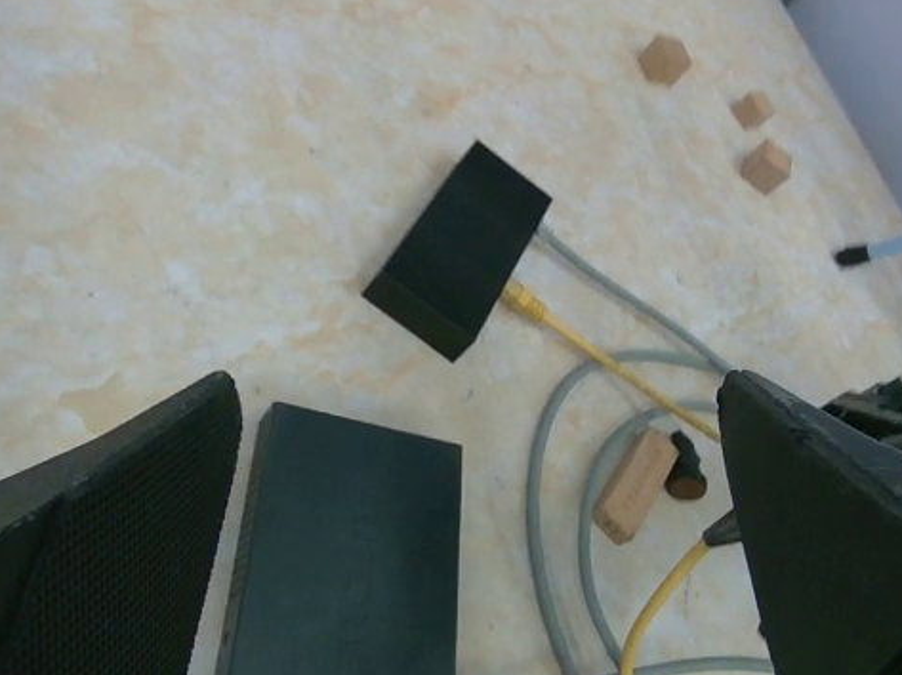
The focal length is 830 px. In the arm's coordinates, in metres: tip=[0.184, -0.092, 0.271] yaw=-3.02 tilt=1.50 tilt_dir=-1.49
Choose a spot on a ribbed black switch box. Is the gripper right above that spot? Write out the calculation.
Ribbed black switch box: pixel (435, 285)
Spot straight below the gripper: (181, 657)
Offset right in the picture: about 0.093 m
Offset up in the picture: about 0.198 m
Picture right, in the arm's axes = (cos(yaw), sin(yaw)) = (cos(-3.02), sin(-3.02)) = (-0.993, -0.121)
Picture up, in the arm's axes = (-sin(yaw), cos(yaw)) = (0.121, -0.993)
Move = offset right * picture right + offset up * picture up = 0.093 * (-0.993, -0.121) + 0.198 * (0.121, -0.993) = (-0.068, -0.208) m
Target = tip + move = (0.184, -0.092) + (-0.068, -0.208) = (0.116, -0.300) m
Length of the move = sqrt((-0.068)^2 + (-0.208)^2) = 0.219 m
Lined up (within 0.02 m)? 0.219 >= 0.02, so no
